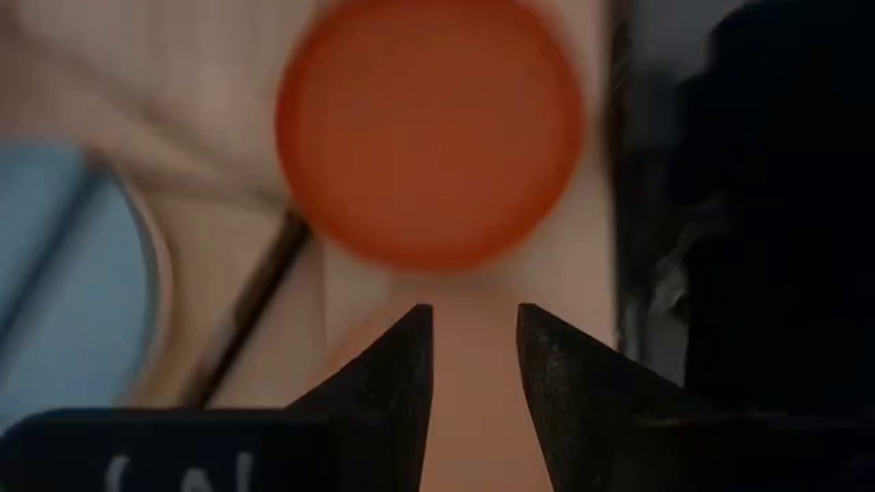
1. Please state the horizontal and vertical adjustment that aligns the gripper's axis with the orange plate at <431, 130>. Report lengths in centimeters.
I'd say 1.7 cm left and 2.9 cm up.
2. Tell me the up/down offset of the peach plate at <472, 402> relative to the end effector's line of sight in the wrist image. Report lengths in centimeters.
Approximately 13.9 cm down.
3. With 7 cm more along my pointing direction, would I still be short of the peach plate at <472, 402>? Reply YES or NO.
YES
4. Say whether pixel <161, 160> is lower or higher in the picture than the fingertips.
Pixel <161, 160> is higher in the picture.
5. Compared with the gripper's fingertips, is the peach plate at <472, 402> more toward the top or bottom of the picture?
The peach plate at <472, 402> is closer to the bottom edge than the gripper's fingertips.
